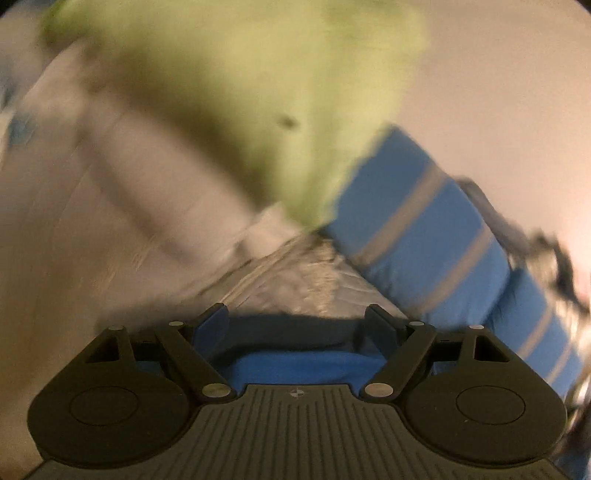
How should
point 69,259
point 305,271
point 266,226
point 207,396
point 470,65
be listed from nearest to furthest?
point 207,396
point 69,259
point 266,226
point 305,271
point 470,65

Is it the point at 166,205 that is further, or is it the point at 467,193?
the point at 467,193

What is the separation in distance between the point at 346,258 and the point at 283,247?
0.552 ft

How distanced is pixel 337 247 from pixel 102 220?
0.475 meters

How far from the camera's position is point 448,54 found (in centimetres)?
69.8

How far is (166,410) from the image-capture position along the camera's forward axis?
5.1 cm

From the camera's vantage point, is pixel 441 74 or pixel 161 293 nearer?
pixel 161 293

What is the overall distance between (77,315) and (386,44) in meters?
0.476

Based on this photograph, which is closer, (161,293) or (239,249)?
(161,293)

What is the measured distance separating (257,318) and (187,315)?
0.338 feet

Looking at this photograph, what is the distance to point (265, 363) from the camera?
1.057ft

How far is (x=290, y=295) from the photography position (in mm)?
456

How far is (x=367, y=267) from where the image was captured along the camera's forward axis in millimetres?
612

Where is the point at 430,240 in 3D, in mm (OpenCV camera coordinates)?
(293, -15, 563)

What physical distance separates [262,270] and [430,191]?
397 millimetres

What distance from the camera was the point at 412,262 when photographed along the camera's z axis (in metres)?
0.577

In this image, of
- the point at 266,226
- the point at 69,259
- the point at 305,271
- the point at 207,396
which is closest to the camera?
the point at 207,396

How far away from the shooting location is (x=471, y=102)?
729 millimetres

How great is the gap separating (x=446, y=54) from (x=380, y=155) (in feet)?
2.070

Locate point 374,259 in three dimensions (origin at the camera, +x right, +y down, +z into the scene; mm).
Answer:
(168, 26, 594)

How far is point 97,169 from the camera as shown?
27.6 centimetres

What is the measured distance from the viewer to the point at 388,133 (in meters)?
0.560

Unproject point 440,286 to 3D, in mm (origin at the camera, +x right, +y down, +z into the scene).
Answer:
(330, 91, 579)
